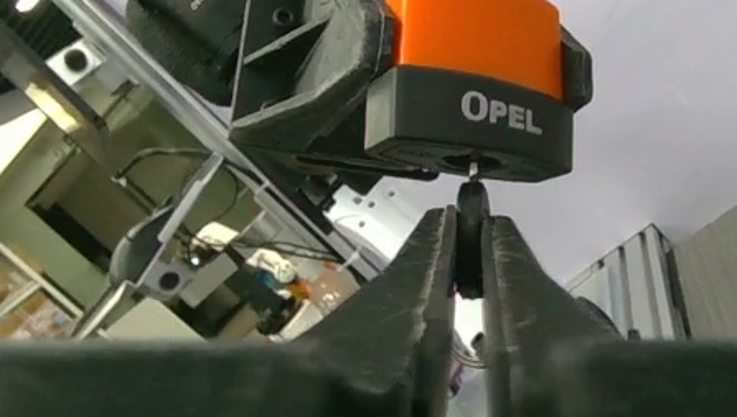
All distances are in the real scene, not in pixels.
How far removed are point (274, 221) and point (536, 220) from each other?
30.8cm

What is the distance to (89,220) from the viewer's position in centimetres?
446.9

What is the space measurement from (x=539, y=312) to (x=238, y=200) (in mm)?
808

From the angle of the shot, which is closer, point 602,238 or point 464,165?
point 464,165

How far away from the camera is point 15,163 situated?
4.426m

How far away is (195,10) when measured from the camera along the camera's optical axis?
306 millimetres

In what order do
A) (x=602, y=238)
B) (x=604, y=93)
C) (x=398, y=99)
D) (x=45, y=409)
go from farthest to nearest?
1. (x=602, y=238)
2. (x=604, y=93)
3. (x=398, y=99)
4. (x=45, y=409)

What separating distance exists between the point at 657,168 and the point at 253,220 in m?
0.475

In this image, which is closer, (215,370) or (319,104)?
(215,370)

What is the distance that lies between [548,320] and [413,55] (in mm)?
71

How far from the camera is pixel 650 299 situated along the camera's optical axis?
0.663m

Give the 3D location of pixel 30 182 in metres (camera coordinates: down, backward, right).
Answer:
(-0.169, -4.436, -1.903)

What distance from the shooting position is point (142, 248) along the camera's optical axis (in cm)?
78.2

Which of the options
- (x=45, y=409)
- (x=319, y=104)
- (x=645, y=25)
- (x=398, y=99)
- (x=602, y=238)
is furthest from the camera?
(x=602, y=238)

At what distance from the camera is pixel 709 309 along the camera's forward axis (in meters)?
0.581

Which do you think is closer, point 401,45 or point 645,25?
point 401,45

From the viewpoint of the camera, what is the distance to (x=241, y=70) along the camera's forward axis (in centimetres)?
21.3

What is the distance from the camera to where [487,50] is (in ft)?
0.481

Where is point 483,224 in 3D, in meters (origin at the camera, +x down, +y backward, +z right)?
(0.003, -0.146, 0.024)

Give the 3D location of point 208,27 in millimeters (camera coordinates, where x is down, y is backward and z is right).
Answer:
(-76, -306, -65)

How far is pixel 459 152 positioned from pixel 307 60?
6.9 centimetres

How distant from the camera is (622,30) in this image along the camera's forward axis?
68.3cm
